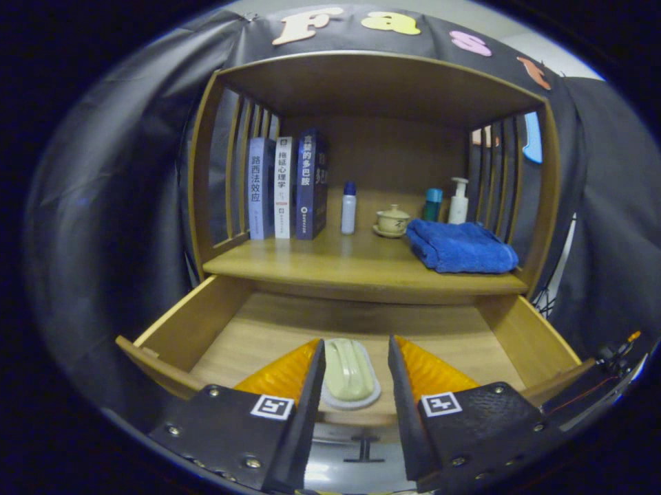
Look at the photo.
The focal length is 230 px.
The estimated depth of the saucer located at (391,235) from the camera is 50.0 cm.
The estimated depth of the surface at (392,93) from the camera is 34.3 cm.
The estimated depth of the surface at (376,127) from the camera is 52.5 cm.
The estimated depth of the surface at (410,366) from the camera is 9.7 cm.
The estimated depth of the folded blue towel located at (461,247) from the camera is 30.2 cm.
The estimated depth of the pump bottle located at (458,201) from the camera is 47.7 cm.
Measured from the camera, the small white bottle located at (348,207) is 51.5 cm away.
